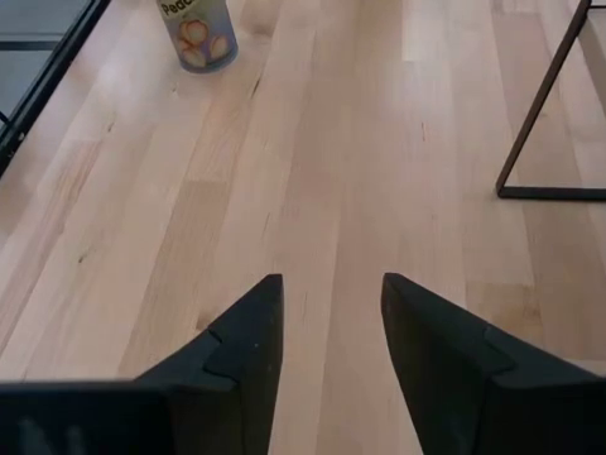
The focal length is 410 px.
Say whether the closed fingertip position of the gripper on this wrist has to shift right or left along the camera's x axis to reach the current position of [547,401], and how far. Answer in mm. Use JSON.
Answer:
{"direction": "right", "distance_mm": 19}

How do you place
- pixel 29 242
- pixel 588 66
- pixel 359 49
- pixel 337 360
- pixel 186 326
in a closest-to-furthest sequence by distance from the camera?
1. pixel 588 66
2. pixel 337 360
3. pixel 186 326
4. pixel 29 242
5. pixel 359 49

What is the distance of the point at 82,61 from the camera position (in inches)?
18.56

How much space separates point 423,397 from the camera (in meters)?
0.080

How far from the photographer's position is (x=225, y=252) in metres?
0.327

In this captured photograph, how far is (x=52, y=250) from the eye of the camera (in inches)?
13.49

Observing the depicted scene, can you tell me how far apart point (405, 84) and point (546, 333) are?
0.839 ft

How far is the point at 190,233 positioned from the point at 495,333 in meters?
0.297

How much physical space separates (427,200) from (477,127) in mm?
94

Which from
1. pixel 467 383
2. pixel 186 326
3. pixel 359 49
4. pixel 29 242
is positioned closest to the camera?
pixel 467 383

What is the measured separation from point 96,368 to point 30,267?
116 mm

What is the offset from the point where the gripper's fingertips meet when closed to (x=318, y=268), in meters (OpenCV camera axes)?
(0.002, 0.013, 0.202)

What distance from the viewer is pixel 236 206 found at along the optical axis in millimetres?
347

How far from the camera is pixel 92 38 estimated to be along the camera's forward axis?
49.2cm

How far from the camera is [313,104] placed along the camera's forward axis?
399 mm

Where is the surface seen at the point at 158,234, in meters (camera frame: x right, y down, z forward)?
(-0.122, 0.006, 0.341)

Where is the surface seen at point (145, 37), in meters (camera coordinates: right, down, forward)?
(-0.189, -0.228, 0.482)

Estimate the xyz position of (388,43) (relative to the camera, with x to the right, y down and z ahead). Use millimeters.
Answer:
(91, -196, 433)

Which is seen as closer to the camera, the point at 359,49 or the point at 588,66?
the point at 588,66

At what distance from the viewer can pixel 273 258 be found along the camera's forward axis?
1.048 ft

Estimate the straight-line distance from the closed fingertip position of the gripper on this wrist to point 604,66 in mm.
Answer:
182

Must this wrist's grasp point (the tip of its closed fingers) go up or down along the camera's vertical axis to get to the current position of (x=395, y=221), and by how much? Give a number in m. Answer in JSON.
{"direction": "up", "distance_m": 0.023}

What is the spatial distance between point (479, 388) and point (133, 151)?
1.293 feet

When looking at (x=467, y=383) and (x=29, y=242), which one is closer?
(x=467, y=383)

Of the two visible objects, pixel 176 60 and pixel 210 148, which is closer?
pixel 210 148

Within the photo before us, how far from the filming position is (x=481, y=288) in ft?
0.956

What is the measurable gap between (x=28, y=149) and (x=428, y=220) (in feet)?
1.297
